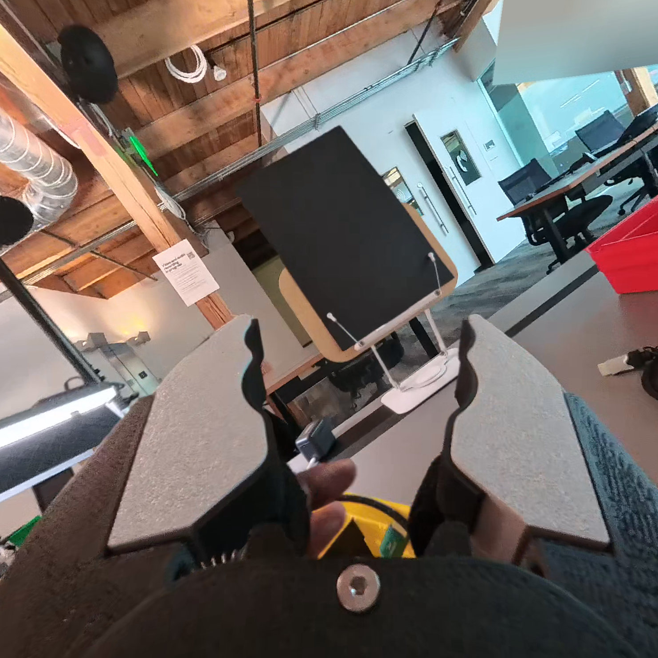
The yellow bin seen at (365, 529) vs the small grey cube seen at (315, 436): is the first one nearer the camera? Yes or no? yes
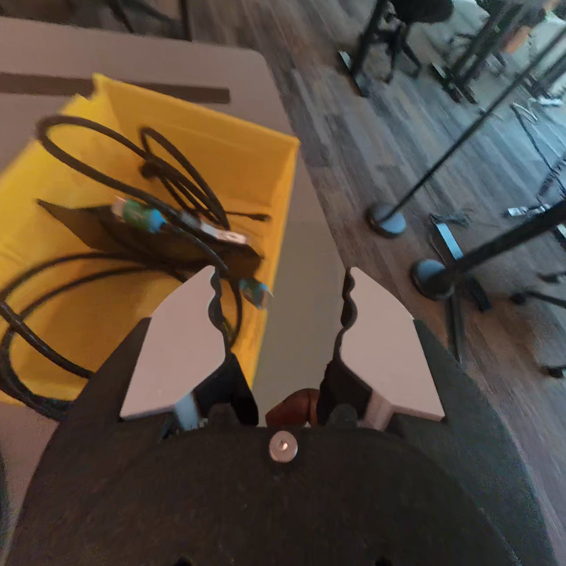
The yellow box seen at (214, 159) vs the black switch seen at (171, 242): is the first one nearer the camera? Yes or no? no
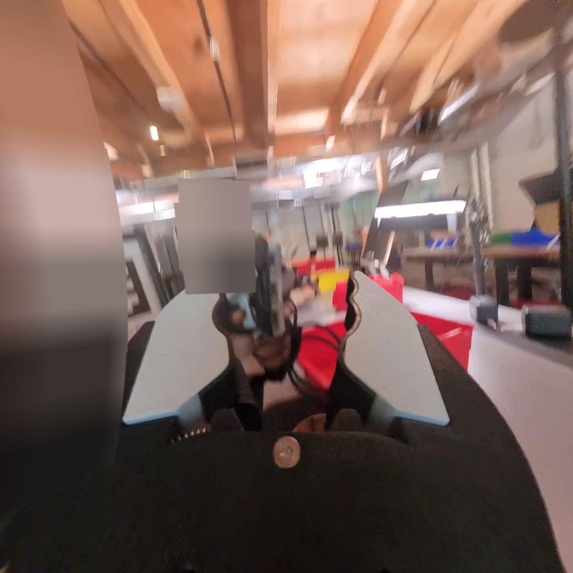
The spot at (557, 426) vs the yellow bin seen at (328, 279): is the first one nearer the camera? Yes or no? yes
